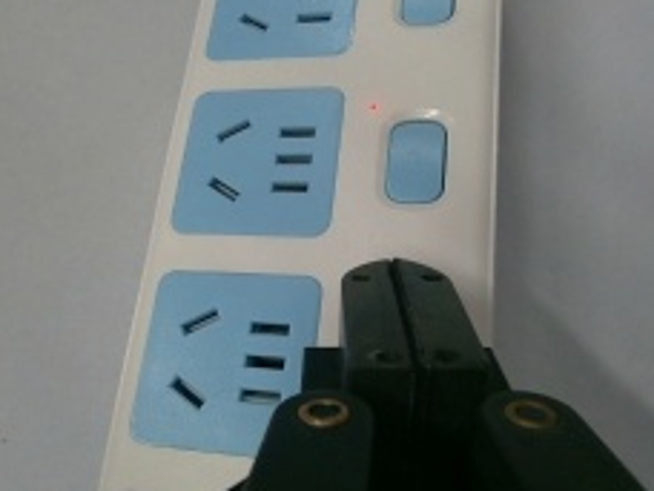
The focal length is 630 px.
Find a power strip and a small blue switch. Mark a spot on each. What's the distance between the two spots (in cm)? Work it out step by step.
Power strip: at (328, 173), depth ≈ 12.4 cm
Small blue switch: at (417, 136), depth ≈ 12.3 cm
Offset in the image plane ≈ 1.9 cm
Depth offset = 12.4 - 12.3 = 0.1 cm
Total distance = √(offset in the image plane² + depth offset²) = √(1.9² + 0.1²) = 1.9 cm
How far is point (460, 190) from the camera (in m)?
0.12
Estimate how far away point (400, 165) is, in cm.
12.2
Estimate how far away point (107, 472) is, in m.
0.12
